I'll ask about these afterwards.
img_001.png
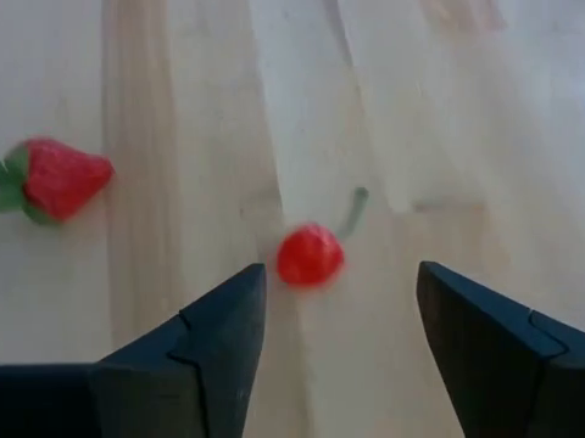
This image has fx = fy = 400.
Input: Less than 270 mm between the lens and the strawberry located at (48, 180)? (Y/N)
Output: Y.
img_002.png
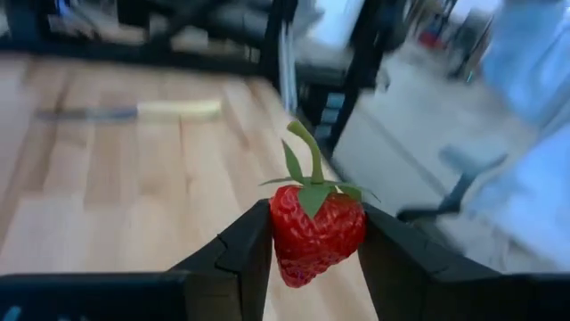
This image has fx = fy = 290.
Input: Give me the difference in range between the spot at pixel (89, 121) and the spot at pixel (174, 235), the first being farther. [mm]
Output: 81 mm.
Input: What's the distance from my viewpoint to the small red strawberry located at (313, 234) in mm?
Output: 86 mm.
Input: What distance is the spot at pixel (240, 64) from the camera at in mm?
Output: 540 mm.
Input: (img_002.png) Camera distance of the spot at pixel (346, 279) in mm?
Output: 259 mm.
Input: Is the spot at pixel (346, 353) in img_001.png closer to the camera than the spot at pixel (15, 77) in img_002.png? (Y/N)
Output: Y.
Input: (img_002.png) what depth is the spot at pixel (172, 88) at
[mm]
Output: 436 mm.
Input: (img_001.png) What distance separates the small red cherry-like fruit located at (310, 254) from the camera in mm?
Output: 145 mm.
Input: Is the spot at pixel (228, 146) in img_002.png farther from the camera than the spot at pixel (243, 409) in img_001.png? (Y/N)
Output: Y.
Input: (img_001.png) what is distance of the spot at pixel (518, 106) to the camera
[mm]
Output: 185 mm.
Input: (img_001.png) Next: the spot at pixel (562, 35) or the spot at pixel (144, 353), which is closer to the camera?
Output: The spot at pixel (144, 353).
